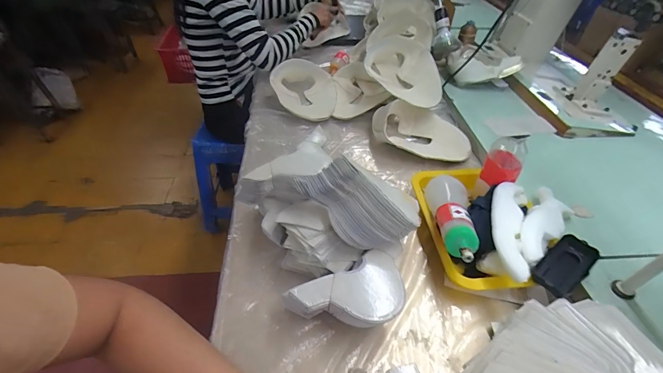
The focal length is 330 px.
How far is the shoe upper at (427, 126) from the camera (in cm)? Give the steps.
Endpoints: (373, 113), (470, 151)
Physical size ≈ 24.7 cm
Size in the image = √((470 − 373)² + (151 − 113)²) = 104 px
Depth = focal length × physical size ÷ size in the image = 330 × 24.7 ÷ 104 = 78.4 cm
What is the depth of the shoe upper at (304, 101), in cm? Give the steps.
Endpoints: (270, 84), (334, 84)
Physical size ≈ 17.7 cm
Size in the image = 334 − 270 = 64 px
Depth = focal length × physical size ÷ size in the image = 330 × 17.7 ÷ 64 = 91.3 cm
